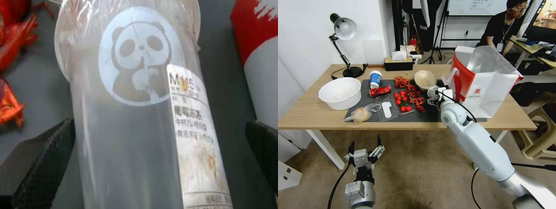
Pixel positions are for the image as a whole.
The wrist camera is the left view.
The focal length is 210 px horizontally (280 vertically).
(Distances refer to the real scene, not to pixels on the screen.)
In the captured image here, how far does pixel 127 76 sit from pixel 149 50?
0.041 ft

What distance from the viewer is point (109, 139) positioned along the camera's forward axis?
0.08 m

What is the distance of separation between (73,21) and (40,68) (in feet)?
0.30

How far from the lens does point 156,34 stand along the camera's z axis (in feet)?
0.29

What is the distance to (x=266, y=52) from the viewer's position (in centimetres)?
14.9

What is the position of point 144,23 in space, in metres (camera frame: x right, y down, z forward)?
(0.002, -0.026, 0.089)

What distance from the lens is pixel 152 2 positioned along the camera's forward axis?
0.09 meters

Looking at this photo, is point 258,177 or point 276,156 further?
point 258,177

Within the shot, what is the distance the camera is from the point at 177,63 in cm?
8.6

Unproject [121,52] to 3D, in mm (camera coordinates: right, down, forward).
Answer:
(-7, -16, 86)

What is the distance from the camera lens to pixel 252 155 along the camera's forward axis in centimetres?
15.7

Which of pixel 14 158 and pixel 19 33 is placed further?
pixel 19 33

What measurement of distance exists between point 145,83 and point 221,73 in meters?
0.14

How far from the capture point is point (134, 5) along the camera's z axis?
3.63 inches

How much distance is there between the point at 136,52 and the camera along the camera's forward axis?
0.09 meters

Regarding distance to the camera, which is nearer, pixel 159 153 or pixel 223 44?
pixel 159 153

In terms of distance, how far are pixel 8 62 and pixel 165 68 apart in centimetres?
13.9
